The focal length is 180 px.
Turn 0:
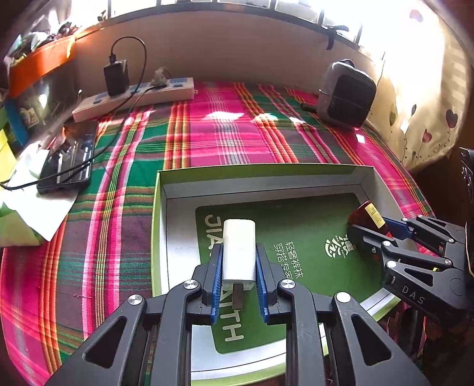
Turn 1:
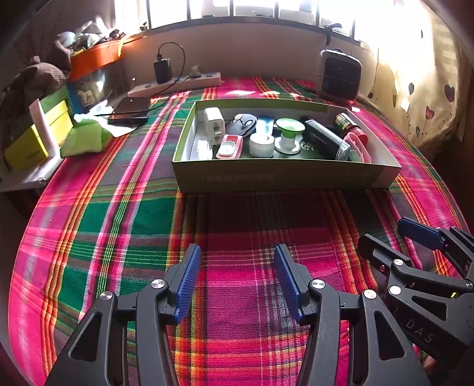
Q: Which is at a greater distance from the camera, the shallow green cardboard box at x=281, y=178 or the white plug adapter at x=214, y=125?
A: white plug adapter
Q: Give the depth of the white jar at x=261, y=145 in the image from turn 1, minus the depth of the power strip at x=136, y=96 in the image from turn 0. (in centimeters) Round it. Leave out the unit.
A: -7
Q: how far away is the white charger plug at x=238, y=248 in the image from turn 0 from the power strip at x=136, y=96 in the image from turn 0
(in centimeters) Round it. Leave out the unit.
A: 32
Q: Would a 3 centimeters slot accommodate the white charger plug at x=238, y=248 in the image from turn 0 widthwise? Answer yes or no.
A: yes
